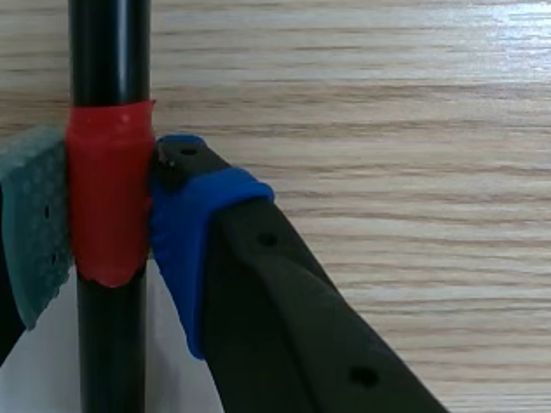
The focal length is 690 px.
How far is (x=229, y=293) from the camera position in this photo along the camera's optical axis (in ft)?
0.28

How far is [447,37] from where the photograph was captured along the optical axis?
0.428 feet

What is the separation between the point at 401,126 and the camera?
140mm

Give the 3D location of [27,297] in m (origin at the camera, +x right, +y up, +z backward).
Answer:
(-0.037, -0.014, -0.099)

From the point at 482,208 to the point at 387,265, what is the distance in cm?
2.4

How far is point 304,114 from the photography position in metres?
0.14

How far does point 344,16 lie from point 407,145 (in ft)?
0.10

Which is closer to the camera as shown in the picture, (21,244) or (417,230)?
(21,244)

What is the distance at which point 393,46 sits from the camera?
0.426 feet

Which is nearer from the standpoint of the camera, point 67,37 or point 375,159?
point 67,37

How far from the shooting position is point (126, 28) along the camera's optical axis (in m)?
0.09

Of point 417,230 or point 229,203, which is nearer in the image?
point 229,203

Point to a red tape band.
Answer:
(107, 192)

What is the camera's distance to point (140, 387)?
0.402 ft

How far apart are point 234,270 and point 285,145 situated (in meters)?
0.06

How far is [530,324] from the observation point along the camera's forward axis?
0.570 feet

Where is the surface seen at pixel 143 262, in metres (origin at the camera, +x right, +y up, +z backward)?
(-0.022, -0.009, -0.113)

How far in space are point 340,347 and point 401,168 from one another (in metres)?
0.08
